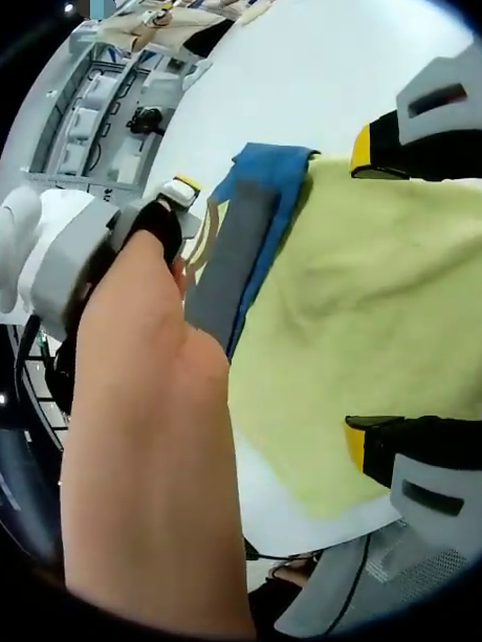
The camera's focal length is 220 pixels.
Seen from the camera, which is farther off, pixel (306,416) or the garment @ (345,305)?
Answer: pixel (306,416)
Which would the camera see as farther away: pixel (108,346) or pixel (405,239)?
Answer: pixel (405,239)
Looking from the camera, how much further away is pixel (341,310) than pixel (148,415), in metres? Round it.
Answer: about 0.11 m
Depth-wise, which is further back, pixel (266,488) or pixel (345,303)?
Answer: pixel (266,488)
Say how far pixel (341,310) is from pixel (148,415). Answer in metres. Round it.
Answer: about 0.16 m
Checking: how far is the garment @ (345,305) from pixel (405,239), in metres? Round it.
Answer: about 0.07 m
